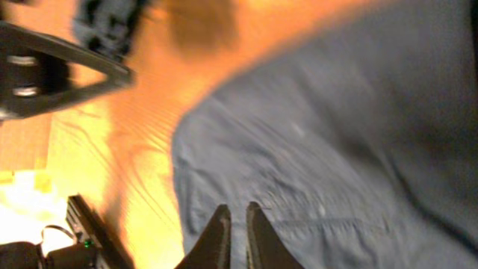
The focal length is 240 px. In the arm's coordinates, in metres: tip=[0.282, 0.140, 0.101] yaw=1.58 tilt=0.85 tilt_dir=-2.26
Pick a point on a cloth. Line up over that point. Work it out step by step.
Cloth: at (332, 137)
Going straight down, the gripper lands at: (337, 190)
Gap right in the picture: about -0.003 m
Gap up in the picture: about 0.039 m
Picture right, in the arm's axes = (cos(yaw), sin(yaw)) = (cos(1.58), sin(1.58)) = (-0.009, 1.000)
Picture up, in the arm's axes = (-sin(yaw), cos(yaw)) = (-1.000, -0.009)
Move = gap right * picture right + gap up * picture up = -0.003 * (-0.009, 1.000) + 0.039 * (-1.000, -0.009) = (-0.039, -0.003) m
New position = tip + move = (0.282, 0.140) + (-0.039, -0.003) = (0.243, 0.137) m
Distance to move = sqrt((-0.039)^2 + (-0.003)^2) = 0.039 m
Lined up before the move (within 0.02 m)? 0.039 >= 0.02, so no
